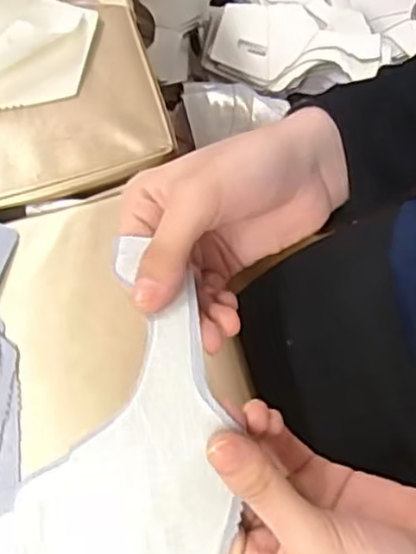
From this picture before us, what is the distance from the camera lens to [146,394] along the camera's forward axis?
0.897 feet

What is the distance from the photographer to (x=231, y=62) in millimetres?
746

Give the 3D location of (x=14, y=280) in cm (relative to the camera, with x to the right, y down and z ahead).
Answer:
(-11.6, 0.2, 40.2)

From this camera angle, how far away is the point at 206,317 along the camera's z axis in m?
0.296

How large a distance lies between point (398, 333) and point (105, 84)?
263 millimetres

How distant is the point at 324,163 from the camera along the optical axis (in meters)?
0.321

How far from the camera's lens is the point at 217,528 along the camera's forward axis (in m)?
0.288

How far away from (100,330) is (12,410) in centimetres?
6.5

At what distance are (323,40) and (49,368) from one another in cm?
53.3

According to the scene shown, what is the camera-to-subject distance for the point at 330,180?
33.1 centimetres

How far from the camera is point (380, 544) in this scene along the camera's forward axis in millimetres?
278

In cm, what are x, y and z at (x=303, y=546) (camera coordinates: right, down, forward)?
(3.4, 10.0, 27.5)

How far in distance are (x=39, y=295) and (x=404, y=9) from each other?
1.949ft

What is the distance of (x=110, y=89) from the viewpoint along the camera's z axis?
42.8 centimetres

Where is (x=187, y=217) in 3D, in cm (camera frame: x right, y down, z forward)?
(-0.9, -2.5, 28.7)

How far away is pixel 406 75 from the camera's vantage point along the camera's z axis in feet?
1.213

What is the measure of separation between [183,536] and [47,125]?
0.255 metres
